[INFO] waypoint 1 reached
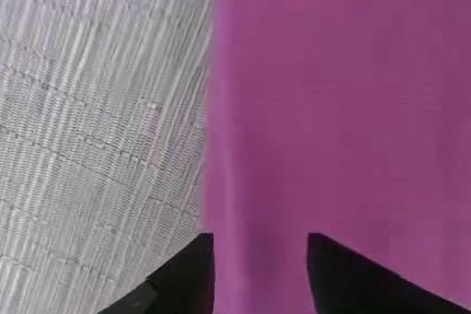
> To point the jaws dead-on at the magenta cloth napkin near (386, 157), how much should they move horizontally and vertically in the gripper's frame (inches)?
1.8 inches right and 0.9 inches up
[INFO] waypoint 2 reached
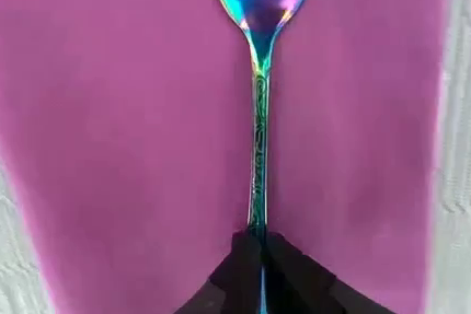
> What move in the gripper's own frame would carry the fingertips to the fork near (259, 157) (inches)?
0.1 inches left, 1.1 inches up and 0.2 inches forward
